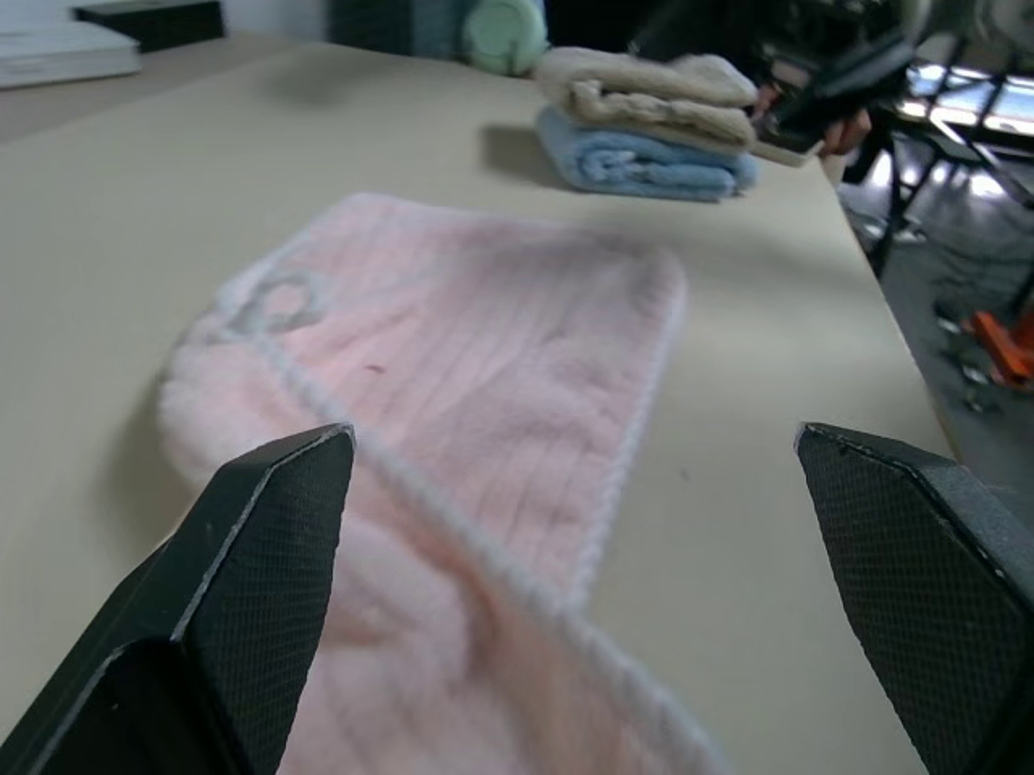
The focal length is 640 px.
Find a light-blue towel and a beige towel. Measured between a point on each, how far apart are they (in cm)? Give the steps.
Light-blue towel: at (647, 162), depth ≈ 49.3 cm
Beige towel: at (647, 89), depth ≈ 48.3 cm
Gap in the image plane ≈ 5.3 cm
Depth gap = 49.3 - 48.3 = 1.0 cm
Distance = sqrt(gap in the image plane^2 + depth gap^2) = sqrt(5.3^2 + 1.0^2) = 5.4 cm
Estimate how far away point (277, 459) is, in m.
0.08
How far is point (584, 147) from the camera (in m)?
0.48
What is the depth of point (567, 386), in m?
0.28
